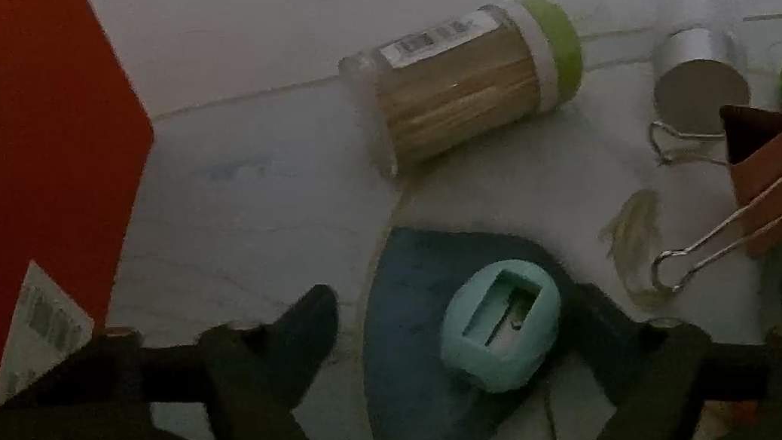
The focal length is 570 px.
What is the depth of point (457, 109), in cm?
18.6
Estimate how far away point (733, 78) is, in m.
0.19
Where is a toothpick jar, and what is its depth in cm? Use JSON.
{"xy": [463, 81], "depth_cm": 18.4}
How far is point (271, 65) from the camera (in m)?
0.25
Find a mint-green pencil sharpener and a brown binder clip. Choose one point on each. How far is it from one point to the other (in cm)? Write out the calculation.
Mint-green pencil sharpener: pixel (502, 325), depth ~ 14.5 cm
Brown binder clip: pixel (772, 157), depth ~ 14.3 cm
Gap in the image plane ~ 8.9 cm
Depth gap = 14.5 - 14.3 = 0.2 cm
Total distance = sqrt(gap in the image plane**2 + depth gap**2) = sqrt(8.9**2 + 0.2**2) = 8.9 cm
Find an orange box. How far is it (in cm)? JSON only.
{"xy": [0, 142], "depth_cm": 12.3}
